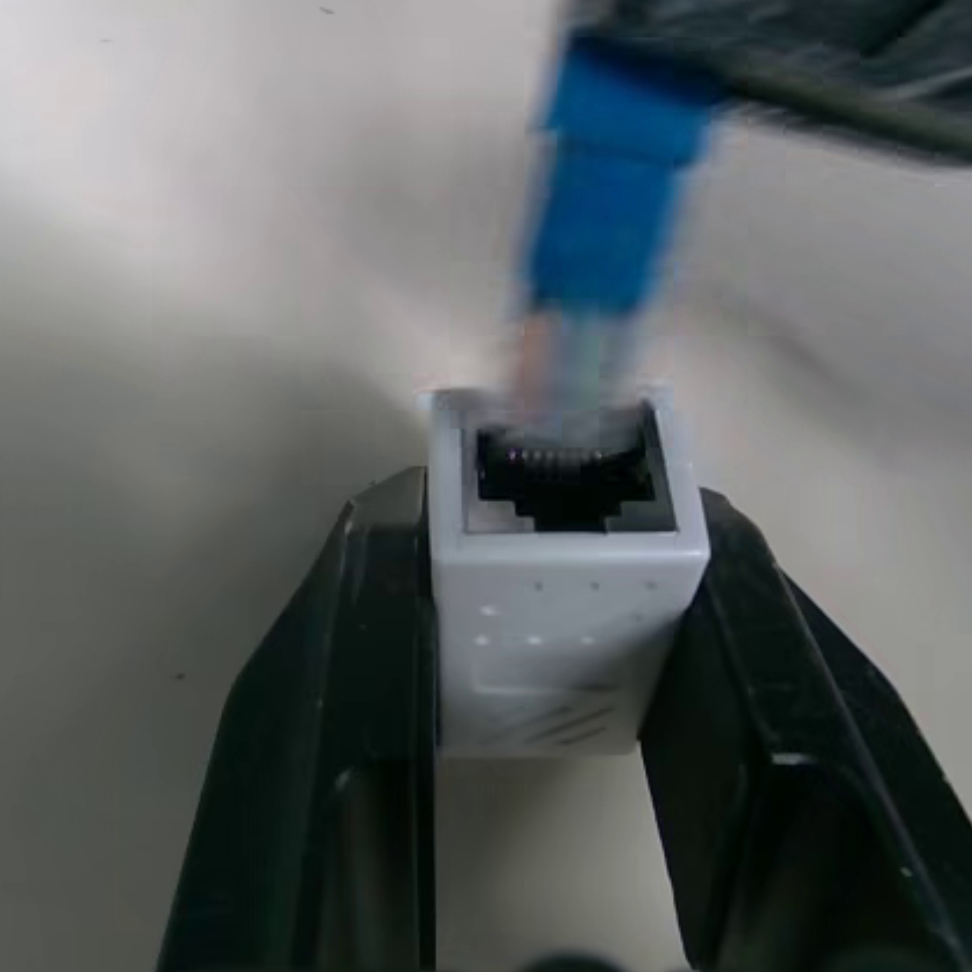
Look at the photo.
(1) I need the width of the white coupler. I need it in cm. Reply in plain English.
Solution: Close to 2.1 cm.
